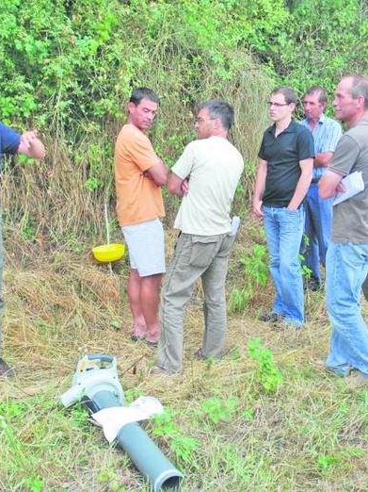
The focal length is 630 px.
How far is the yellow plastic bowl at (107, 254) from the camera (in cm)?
578.5
